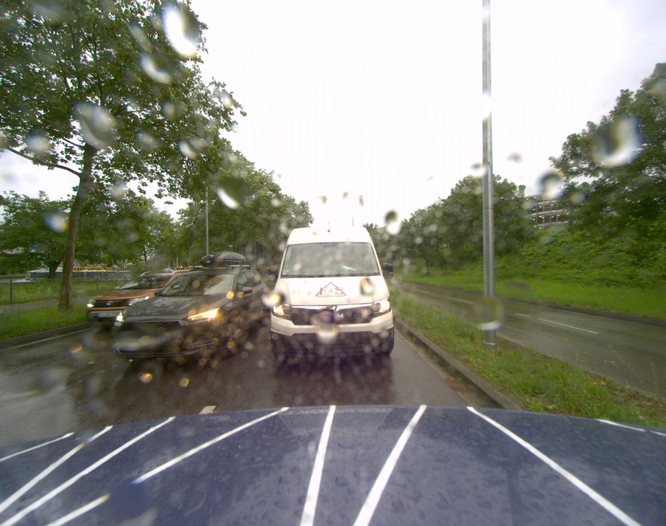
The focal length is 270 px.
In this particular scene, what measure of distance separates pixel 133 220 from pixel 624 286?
26377mm

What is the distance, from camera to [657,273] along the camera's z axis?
14.9m

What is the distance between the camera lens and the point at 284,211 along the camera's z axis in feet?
78.4

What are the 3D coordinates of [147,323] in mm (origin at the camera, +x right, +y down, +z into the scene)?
(-2900, 939, 4137)

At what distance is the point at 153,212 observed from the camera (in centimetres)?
4555

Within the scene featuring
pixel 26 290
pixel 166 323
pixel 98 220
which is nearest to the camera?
pixel 166 323

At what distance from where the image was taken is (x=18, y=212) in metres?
22.9

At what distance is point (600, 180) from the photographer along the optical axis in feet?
33.3

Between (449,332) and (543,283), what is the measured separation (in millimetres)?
18212

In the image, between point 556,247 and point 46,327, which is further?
point 556,247

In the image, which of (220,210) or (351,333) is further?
(220,210)

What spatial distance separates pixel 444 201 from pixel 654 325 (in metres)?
18.1

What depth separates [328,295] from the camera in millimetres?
4144

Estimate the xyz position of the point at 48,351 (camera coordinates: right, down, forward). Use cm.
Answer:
(-651, 203, 604)

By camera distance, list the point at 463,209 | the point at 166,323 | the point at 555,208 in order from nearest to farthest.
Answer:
1. the point at 166,323
2. the point at 555,208
3. the point at 463,209

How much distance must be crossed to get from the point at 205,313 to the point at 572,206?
15818mm

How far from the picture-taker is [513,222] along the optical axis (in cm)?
2126

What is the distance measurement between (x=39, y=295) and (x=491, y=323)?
2312cm

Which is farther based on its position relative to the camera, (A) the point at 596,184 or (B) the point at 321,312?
(A) the point at 596,184

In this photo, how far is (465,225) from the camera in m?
23.4

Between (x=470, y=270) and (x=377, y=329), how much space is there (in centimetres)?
3372

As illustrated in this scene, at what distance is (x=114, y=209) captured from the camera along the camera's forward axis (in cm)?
1267

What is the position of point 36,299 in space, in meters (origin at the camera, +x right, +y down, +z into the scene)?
(-17.33, 2.17, 15.52)
